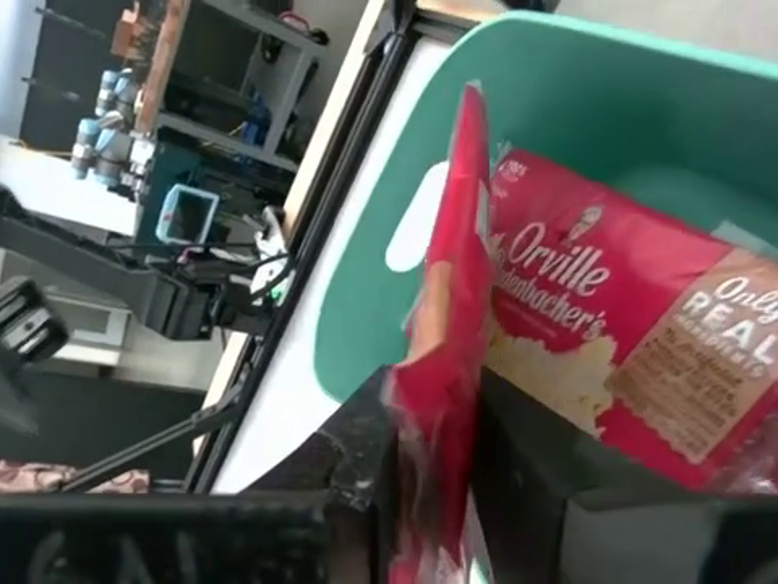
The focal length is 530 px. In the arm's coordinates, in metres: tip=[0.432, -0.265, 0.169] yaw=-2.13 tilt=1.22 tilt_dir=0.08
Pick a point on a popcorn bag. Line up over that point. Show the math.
Popcorn bag: at (431, 382)
Spot straight below the gripper: (775, 458)
Error right in the picture ≈ 0.022 m (as if seen from straight overhead; perspective puts the point's pixel left of the landing spot)
Error up in the picture ≈ -0.009 m (as if seen from straight overhead; perspective puts the point's pixel above the landing spot)
Picture right, in the arm's axes = (cos(yaw), sin(yaw)) = (cos(-2.13), sin(-2.13)) = (-0.531, -0.848)
Picture up, in the arm's axes = (-sin(yaw), cos(yaw)) = (0.848, -0.531)
Move = error right × picture right + error up × picture up = 0.022 × (-0.531, -0.848) + (-0.009) × (0.848, -0.531) = (-0.019, -0.014) m
Goal = tip + move = (0.432, -0.265) + (-0.019, -0.014) = (0.413, -0.279) m
Distance to move = √((-0.019)² + (-0.014)²) = 0.024 m
Lined up before the move (within 0.02 m)? 0.024 ≥ 0.02, so no
